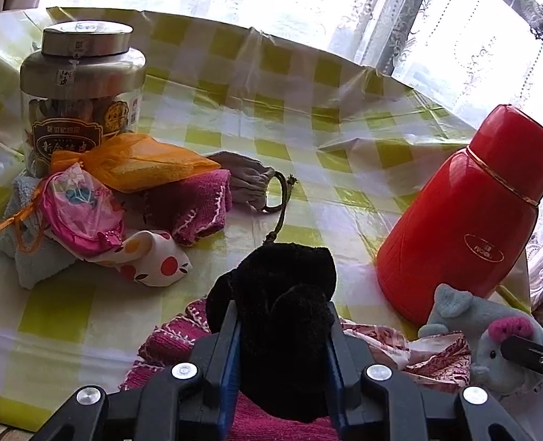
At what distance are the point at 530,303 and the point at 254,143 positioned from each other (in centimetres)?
52.1

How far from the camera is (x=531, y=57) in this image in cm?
56.8

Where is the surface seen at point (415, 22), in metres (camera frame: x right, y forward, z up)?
(0.351, 0.632, 0.490)

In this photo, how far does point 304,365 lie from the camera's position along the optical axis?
9.0 centimetres

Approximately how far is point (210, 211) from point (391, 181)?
375 mm

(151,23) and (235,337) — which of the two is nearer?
(235,337)

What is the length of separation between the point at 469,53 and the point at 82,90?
2.745 ft

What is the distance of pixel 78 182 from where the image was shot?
206 mm

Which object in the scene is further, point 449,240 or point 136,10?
point 136,10

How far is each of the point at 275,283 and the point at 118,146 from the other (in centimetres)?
21.1

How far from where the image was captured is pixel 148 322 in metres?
0.222

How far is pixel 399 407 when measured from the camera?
2.34 inches

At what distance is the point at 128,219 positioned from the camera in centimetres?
27.2

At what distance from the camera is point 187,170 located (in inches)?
10.66

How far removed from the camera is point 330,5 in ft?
1.867

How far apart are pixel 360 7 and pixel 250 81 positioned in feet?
0.979

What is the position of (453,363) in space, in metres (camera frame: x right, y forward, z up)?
(0.141, 0.205, -0.111)

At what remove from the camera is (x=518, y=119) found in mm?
205

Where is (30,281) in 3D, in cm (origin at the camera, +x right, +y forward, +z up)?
(-19.1, 20.0, -4.8)

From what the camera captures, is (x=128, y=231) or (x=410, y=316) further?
(x=410, y=316)

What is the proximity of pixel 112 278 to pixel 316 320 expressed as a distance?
8.16 inches

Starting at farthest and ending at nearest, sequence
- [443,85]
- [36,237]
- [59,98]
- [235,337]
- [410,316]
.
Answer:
[443,85] → [410,316] → [59,98] → [36,237] → [235,337]

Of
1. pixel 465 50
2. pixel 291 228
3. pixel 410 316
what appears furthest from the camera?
pixel 465 50
